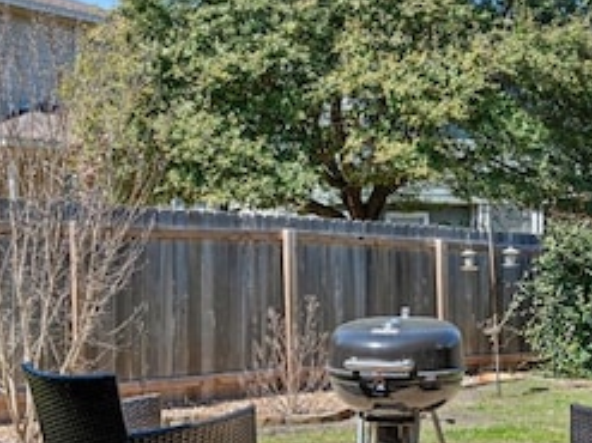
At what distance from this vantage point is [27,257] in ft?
26.3

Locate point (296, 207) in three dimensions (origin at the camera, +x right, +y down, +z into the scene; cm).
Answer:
(2, -22, 1527)

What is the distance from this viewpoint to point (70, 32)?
1618cm

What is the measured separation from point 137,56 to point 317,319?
6616 mm

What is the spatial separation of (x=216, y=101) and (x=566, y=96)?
5.37 m

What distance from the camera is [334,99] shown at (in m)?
14.8

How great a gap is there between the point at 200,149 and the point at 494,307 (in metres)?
5.15

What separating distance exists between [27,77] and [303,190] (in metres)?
4.29

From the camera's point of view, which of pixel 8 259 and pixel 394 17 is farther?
pixel 394 17

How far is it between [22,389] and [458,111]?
779 centimetres

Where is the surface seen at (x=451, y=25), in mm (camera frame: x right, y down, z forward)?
(2298, -2876, 14287)

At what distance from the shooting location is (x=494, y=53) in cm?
1395

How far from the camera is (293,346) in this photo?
9.20 m

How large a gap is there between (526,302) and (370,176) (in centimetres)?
390

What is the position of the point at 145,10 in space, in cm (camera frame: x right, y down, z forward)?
(-224, -318, 1528)

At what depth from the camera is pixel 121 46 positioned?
15367 millimetres

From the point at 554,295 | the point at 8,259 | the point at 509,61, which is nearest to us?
the point at 8,259

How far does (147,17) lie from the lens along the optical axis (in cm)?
1526

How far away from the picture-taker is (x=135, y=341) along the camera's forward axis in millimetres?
8905

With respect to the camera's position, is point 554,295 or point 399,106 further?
point 399,106

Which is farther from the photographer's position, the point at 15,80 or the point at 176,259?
the point at 15,80

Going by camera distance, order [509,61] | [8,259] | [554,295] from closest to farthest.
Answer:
[8,259] → [554,295] → [509,61]

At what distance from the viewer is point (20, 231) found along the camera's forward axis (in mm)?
8019
